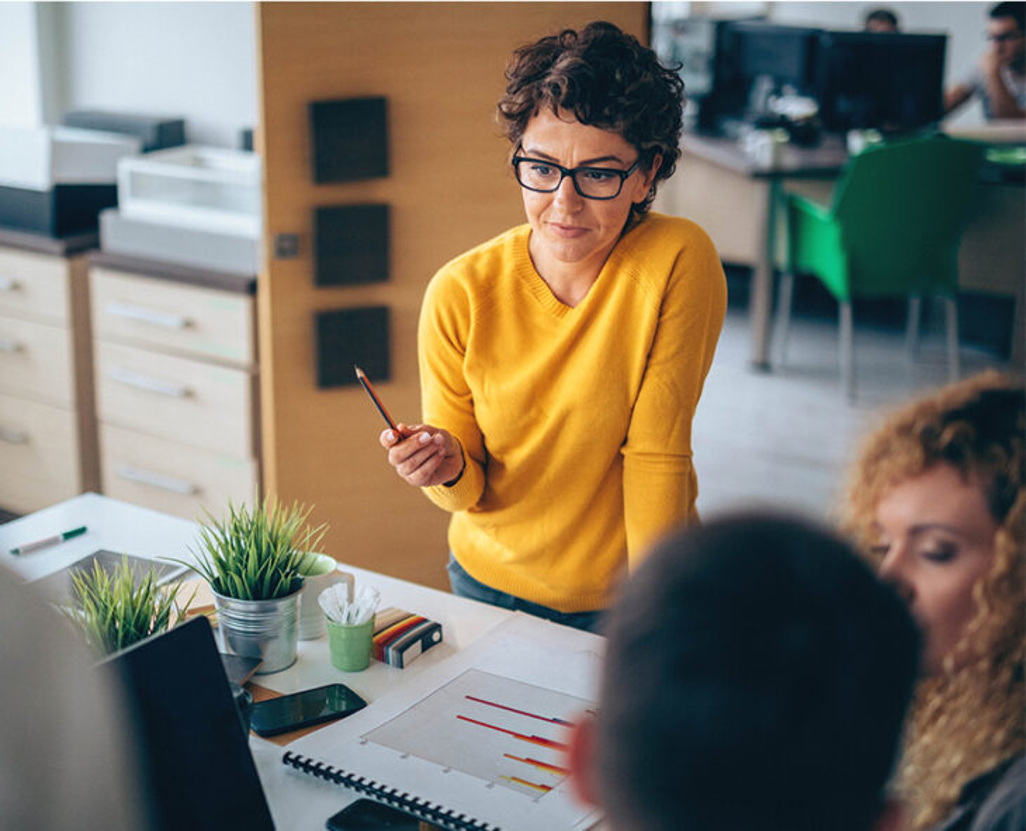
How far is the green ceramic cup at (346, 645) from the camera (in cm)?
135.8
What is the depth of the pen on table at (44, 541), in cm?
163.9
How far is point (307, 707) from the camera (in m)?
1.267
